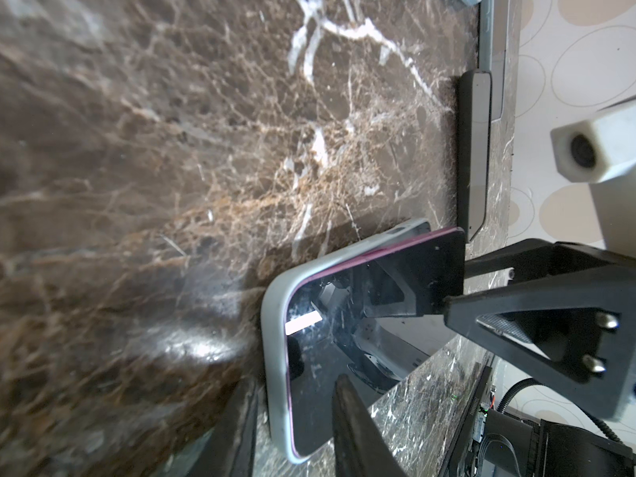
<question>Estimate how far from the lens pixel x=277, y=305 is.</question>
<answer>Roughly 92 mm from the viewpoint.</answer>
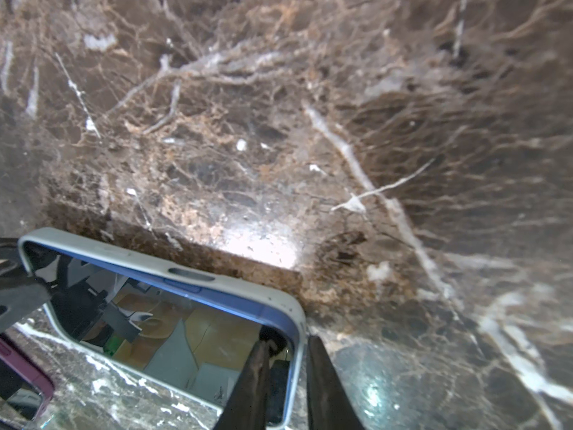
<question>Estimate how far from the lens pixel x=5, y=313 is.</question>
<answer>Roughly 115 mm from the viewpoint.</answer>
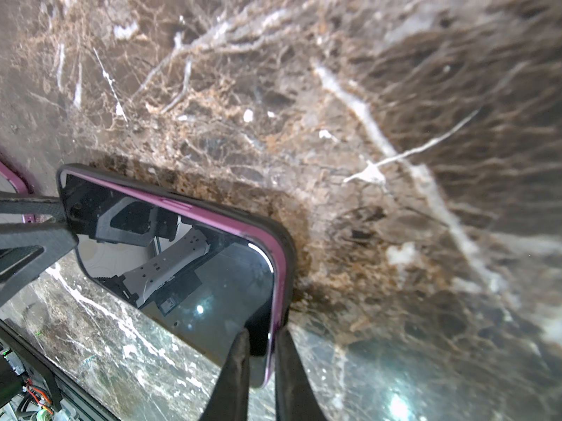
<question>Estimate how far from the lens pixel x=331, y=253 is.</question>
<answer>Roughly 88 mm from the viewpoint.</answer>
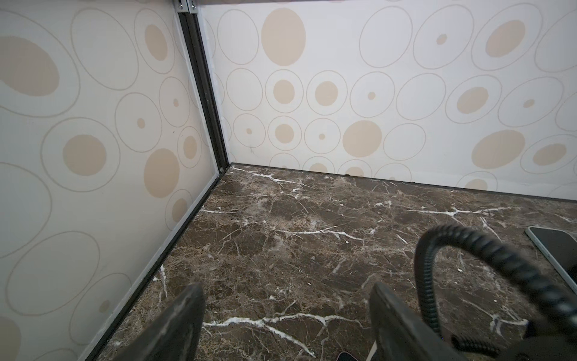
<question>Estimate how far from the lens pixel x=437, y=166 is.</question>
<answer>Roughly 569 mm from the viewpoint.</answer>
